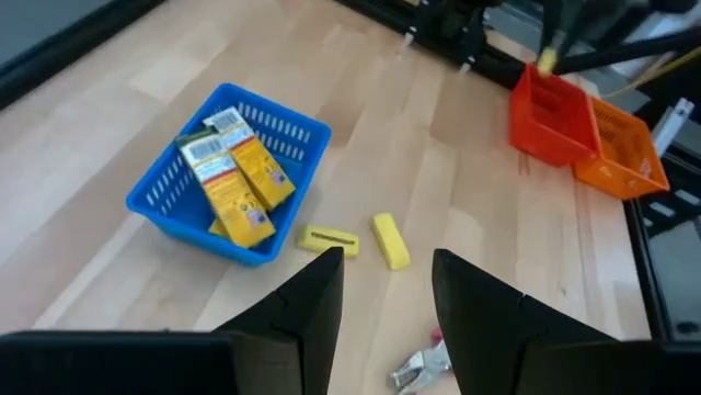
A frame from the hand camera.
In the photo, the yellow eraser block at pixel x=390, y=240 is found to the right of the gripper.
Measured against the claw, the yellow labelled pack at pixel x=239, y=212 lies left.
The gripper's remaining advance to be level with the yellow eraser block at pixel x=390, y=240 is 23 cm.
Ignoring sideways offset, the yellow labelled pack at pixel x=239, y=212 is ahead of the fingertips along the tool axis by 17 cm.
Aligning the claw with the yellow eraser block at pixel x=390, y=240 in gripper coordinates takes 3 cm right and 10 cm down.
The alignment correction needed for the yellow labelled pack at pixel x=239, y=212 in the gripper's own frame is 10 cm left and 5 cm down.
